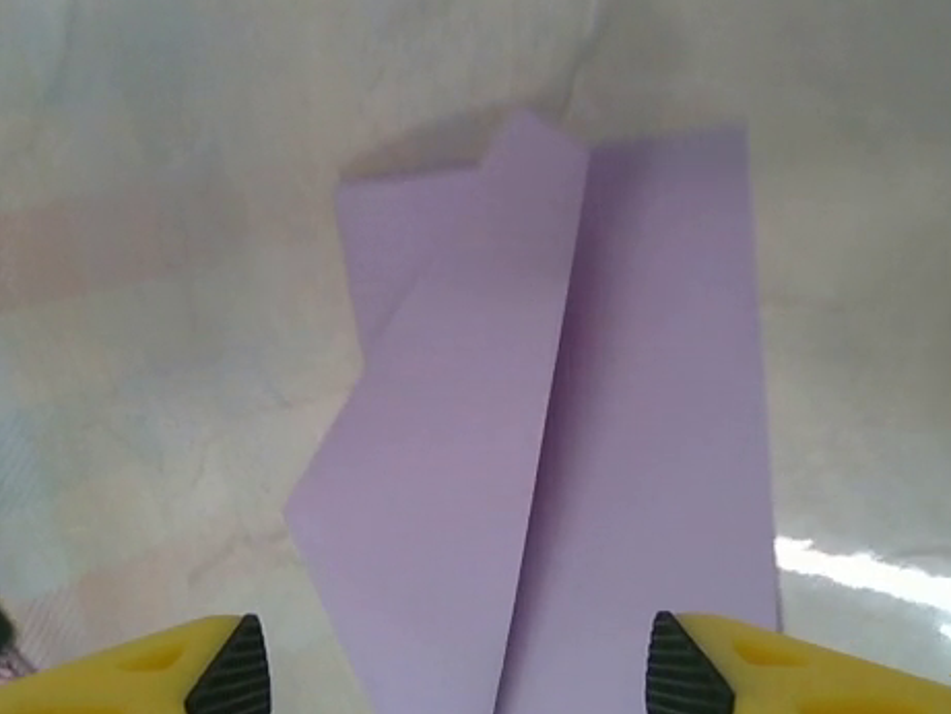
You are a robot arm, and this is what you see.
Ignoring sideways offset, the paper at <492, 640> is ahead of the fingertips along the approach axis by seven centimetres.
The sideways correction needed to align the end effector with the paper at <492, 640> is one centimetre right.
